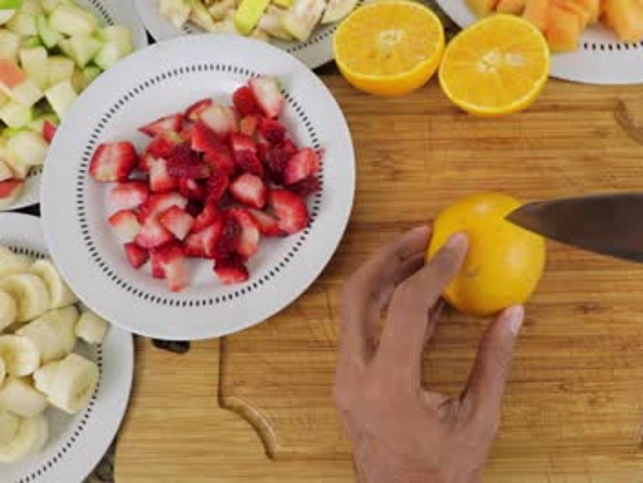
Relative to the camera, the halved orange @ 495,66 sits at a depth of 90 cm.
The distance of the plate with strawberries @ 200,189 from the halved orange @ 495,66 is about 21 cm.
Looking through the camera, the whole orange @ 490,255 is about 82 cm away.
